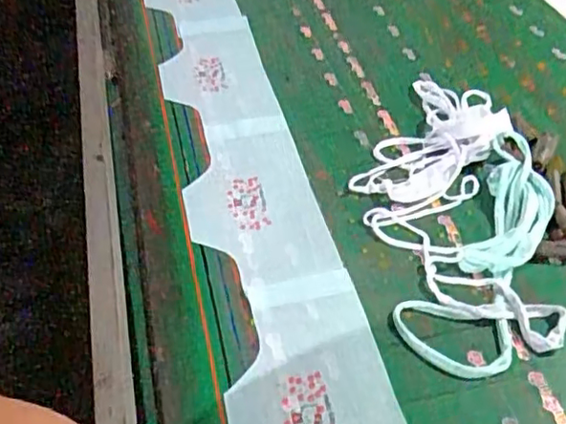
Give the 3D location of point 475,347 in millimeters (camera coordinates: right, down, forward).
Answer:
(205, 144, 642)

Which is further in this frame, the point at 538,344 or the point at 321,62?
the point at 321,62

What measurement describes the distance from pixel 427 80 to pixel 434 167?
0.206m

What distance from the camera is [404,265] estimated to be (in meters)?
0.720

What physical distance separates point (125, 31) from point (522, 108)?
0.694 m

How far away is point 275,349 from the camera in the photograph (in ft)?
2.124

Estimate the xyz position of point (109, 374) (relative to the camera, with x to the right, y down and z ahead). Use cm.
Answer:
(-18.2, 17.1, 64.9)

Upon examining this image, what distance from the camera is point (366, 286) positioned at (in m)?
0.703

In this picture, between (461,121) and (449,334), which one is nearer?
(449,334)

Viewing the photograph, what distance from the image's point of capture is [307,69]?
983 millimetres

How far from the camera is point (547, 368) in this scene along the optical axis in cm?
62.5

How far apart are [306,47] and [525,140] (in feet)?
1.314

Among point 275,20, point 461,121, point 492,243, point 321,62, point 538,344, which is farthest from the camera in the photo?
point 275,20

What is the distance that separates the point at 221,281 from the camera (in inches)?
28.45

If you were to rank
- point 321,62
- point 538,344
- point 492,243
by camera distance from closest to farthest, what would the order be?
point 538,344, point 492,243, point 321,62

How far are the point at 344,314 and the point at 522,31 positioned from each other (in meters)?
0.677

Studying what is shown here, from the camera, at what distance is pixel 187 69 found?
3.235 feet

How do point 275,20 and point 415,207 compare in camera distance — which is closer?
point 415,207

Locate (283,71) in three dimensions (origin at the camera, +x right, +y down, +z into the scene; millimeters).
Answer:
(1, -232, 1003)

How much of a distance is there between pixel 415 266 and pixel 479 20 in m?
0.543

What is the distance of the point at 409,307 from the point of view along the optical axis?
0.677 metres

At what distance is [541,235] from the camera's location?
72.0cm

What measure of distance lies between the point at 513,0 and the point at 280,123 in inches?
21.29
